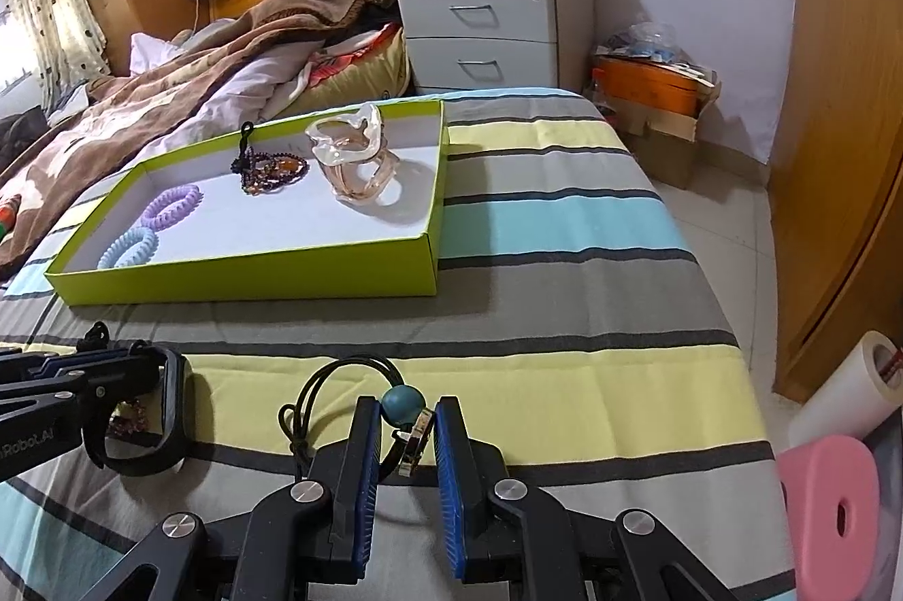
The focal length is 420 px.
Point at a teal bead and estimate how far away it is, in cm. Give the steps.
Position in the image: (400, 406)
Endpoints: (389, 423), (413, 387)
Size in the image = sqrt((413 - 389)^2 + (423 - 387)^2) = 43 px
Actual size: about 1.3 cm
Depth = focal length * actual size / size in the image = 420 * 1.3 / 43 = 12.7 cm
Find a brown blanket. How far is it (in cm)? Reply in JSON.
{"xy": [283, 16], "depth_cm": 91.5}
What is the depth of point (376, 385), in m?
0.16
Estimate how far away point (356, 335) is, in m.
0.18
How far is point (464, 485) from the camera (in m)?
0.08
